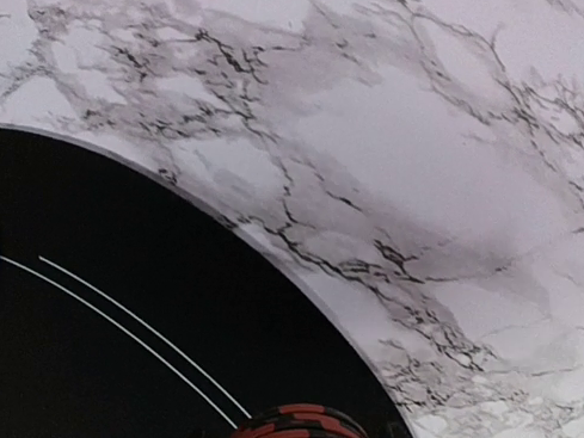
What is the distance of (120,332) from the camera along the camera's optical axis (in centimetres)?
13.7

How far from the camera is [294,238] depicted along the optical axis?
0.149m

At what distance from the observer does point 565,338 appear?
0.155 m

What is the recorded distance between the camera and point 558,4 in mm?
177

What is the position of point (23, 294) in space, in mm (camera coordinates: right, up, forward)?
(-104, -28, 135)

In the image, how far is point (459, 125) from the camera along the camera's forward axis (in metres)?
0.161

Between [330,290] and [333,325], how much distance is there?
0.042ft

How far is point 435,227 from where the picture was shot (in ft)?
0.507

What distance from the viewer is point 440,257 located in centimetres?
15.4

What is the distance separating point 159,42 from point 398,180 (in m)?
0.111

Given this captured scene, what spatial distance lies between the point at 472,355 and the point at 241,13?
170 mm

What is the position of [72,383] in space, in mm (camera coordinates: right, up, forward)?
(-84, -62, 133)

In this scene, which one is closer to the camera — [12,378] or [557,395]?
[12,378]

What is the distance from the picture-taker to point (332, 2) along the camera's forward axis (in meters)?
0.162

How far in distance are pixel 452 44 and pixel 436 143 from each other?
5.0 cm

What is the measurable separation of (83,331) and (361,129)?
13.1 centimetres

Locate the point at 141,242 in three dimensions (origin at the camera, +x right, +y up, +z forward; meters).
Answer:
(-0.054, -0.008, 0.141)

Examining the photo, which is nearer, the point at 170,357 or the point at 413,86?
the point at 170,357

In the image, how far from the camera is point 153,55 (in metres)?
0.153

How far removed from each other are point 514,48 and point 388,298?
13.5 centimetres
